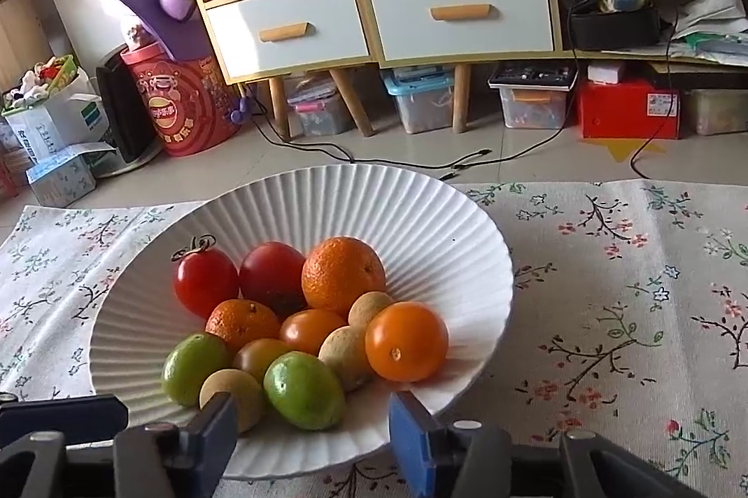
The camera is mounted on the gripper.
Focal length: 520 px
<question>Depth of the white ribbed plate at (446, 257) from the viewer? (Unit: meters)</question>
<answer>The white ribbed plate at (446, 257) is at a depth of 0.251 meters.</answer>
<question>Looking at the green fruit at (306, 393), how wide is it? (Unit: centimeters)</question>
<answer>To grasp the green fruit at (306, 393), the gripper must open about 3.3 centimeters.</answer>
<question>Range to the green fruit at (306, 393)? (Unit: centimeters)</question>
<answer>Along the camera's viewing axis, the green fruit at (306, 393) is 18.8 centimeters out.</answer>
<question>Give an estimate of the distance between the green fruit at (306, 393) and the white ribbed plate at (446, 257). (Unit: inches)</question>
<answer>Straight-line distance, the green fruit at (306, 393) to the white ribbed plate at (446, 257): 4.2 inches.</answer>
